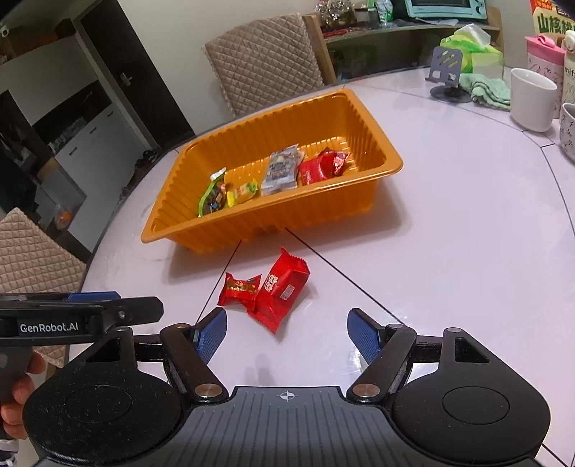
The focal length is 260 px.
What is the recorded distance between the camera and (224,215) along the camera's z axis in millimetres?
237

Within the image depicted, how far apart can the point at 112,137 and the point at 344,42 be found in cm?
241.9

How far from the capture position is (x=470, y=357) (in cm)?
6.9

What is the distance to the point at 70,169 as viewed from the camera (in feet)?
5.337

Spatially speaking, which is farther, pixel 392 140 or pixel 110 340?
pixel 392 140

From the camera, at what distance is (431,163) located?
0.286m

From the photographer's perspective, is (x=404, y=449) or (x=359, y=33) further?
(x=359, y=33)

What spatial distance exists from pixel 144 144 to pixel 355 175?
10.840 feet

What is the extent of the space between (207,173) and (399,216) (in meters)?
0.299

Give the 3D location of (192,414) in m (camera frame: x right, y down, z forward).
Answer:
(-0.021, 0.036, 0.048)

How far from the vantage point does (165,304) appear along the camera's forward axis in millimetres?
291

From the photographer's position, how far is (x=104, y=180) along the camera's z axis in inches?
80.21

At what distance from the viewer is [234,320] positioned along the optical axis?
0.248 metres

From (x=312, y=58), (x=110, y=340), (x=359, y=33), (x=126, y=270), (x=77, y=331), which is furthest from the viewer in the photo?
(x=312, y=58)

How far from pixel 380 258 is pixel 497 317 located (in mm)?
122

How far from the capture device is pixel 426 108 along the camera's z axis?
0.366 m

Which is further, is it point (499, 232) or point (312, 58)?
point (312, 58)

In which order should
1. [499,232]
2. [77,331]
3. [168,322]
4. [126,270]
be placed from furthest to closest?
[126,270]
[168,322]
[499,232]
[77,331]

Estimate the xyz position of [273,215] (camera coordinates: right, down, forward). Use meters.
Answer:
(-0.014, -0.033, 0.266)

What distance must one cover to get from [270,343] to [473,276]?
0.188m

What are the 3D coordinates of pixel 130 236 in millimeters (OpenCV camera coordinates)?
(-279, -21, 418)

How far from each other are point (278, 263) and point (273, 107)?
46.1cm

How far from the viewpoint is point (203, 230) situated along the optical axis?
27.6cm
